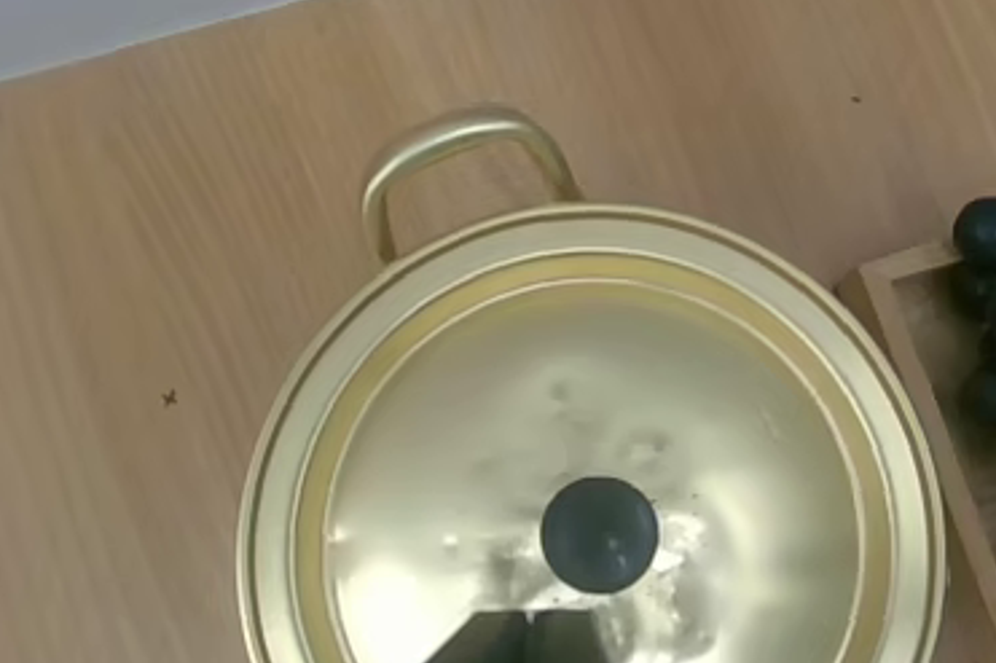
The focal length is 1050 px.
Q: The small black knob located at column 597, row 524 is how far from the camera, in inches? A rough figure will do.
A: 9 in
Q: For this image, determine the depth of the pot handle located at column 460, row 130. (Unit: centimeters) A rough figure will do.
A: 25 cm
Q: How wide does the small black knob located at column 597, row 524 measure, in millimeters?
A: 26 mm
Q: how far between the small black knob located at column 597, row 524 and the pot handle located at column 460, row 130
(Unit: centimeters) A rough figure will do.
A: 10 cm
